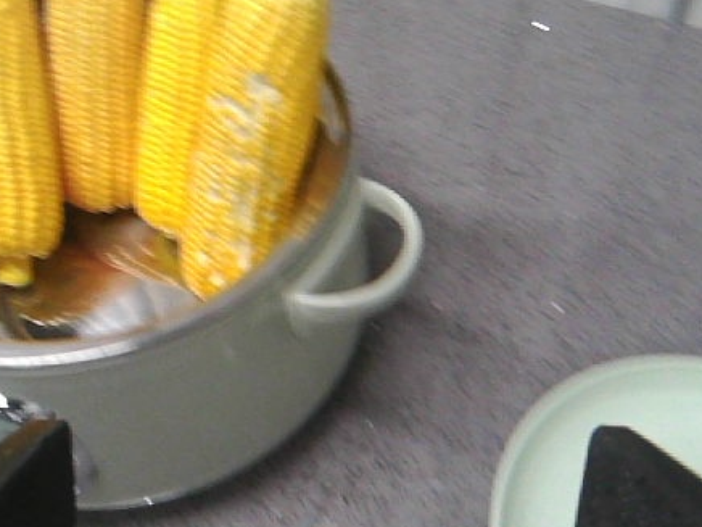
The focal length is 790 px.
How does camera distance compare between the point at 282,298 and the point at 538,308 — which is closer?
the point at 282,298

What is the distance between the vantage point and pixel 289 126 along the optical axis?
1.094 ft

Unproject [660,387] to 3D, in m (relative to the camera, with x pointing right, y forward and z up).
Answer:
(0.151, 0.392, -0.061)

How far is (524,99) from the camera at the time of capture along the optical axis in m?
0.58

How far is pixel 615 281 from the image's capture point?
46.6 centimetres

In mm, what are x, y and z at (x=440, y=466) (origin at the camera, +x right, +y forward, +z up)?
(44, 389, -99)

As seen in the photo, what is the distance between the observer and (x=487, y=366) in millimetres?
427

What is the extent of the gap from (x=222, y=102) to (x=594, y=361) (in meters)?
0.24

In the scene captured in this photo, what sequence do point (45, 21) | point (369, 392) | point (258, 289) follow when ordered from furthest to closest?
point (369, 392)
point (45, 21)
point (258, 289)

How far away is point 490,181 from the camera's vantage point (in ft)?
1.71

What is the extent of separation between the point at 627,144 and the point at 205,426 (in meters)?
0.36

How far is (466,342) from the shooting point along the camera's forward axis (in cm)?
43.7

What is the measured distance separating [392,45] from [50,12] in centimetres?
30.5

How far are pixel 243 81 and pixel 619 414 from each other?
0.24 m

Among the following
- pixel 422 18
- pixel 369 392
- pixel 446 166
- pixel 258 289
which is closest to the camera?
pixel 258 289

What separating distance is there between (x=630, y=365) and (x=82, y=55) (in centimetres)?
30.1

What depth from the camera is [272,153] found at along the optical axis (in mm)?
335

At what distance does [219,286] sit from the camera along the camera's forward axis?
36.4cm

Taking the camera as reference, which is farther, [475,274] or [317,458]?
[475,274]

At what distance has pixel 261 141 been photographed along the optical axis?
0.33 meters

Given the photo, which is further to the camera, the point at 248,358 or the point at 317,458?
the point at 317,458

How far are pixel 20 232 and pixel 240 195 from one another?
11.1cm

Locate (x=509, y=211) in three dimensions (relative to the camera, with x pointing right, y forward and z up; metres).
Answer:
(0.099, 0.503, 0.032)
